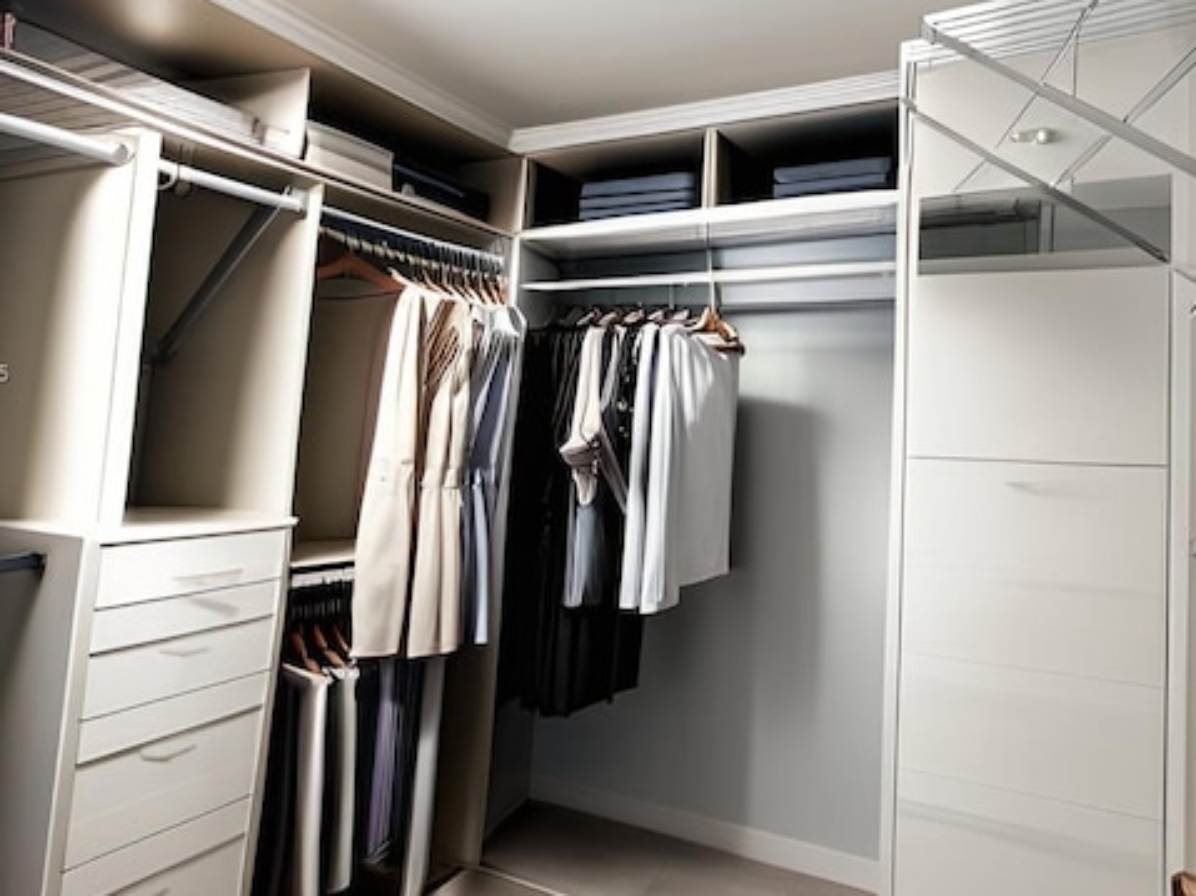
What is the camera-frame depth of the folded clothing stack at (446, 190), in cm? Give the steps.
Edges: (392, 173), (490, 206)
Physical span across the view ≈ 30.6 cm
Span in pixels = √((490 − 392)² + (206 − 173)²) = 103 px
Focal length ≈ 880 px
Distance from the camera = focal length × physical span ÷ span in pixels = 880 × 30.6 ÷ 103 = 261.4 cm
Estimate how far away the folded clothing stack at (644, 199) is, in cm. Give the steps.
Edges: (578, 203), (695, 189)
Physical span across the view ≈ 36.0 cm
Span in pixels = √((695 − 578)² + (203 − 189)²) = 118 px
Distance from the camera = focal length × physical span ÷ span in pixels = 880 × 36.0 ÷ 118 = 268.5 cm
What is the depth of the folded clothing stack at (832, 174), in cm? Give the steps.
Edges: (773, 182), (892, 171)
Physical span across the view ≈ 32.3 cm
Span in pixels = √((892 − 773)² + (182 − 171)²) = 120 px
Distance from the camera = focal length × physical span ÷ span in pixels = 880 × 32.3 ÷ 120 = 236.9 cm
